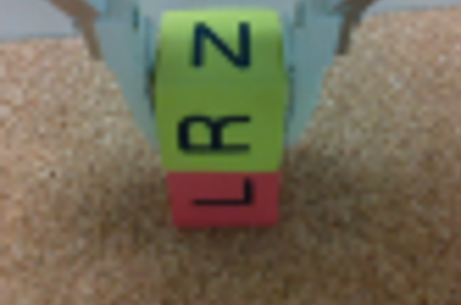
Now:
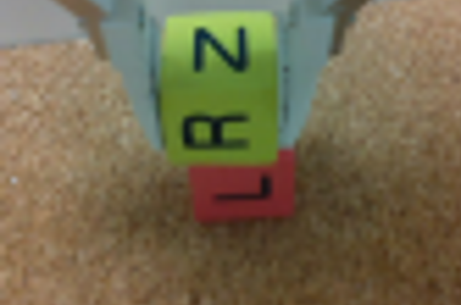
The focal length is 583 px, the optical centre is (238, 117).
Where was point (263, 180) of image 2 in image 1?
[247, 186]
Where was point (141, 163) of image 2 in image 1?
[121, 164]
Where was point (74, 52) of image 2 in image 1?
[62, 50]
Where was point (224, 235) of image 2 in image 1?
[203, 242]
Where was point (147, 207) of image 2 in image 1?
[123, 210]
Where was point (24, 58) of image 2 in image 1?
[11, 53]
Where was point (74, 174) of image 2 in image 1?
[50, 173]
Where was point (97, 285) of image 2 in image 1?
[62, 289]
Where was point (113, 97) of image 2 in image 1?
[99, 95]
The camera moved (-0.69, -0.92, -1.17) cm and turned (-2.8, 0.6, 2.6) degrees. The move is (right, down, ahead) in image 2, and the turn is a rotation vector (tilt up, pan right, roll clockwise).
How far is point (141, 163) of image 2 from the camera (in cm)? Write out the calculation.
Match in image 1: (121, 164)
Lens distortion: small
Without the rotation = (121, 164) rotated by (2.8, -0.6, -2.6) degrees = (117, 141)
Shift in x = 117 − 141 = -24 px
Pixels from centre = 117 − 238 = -121 px
Depth = (focal length × move right − pixels from centre × move ahead) / shift = (583 × (-0.69) − (-121) × (-1.17)) / (-24) = (-402.27 − 141.57) / (-24) = -543.84 / (-24) = 22.7 cm
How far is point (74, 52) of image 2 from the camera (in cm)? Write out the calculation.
Match in image 1: (62, 50)
Lens distortion: small
Without the rotation = (62, 50) rotated by (2.8, -0.6, -2.6) degrees = (51, 29)
Shift in x = 51 − 74 = -23 px
Pixels from centre = 51 − 238 = -187 px
Depth = (focal length × move right − pixels from centre × move ahead) / shift = (583 × (-0.69) − (-187) × (-1.17)) / (-23) = (-402.27 − 218.79) / (-23) = -621.06 / (-23) = 27.0 cm
